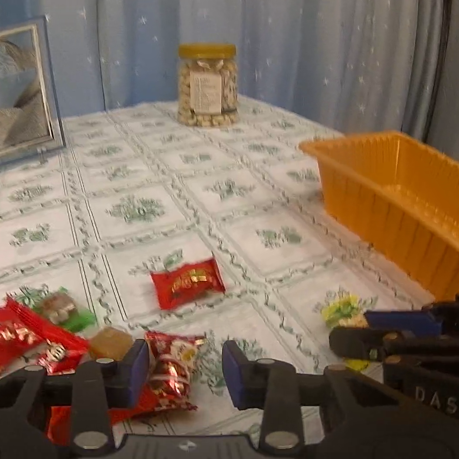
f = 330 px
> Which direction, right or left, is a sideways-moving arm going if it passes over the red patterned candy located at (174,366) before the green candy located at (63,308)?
left
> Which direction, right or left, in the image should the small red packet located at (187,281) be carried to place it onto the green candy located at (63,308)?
left
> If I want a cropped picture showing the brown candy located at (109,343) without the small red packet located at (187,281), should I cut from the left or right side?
right
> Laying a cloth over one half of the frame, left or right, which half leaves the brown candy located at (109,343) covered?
left
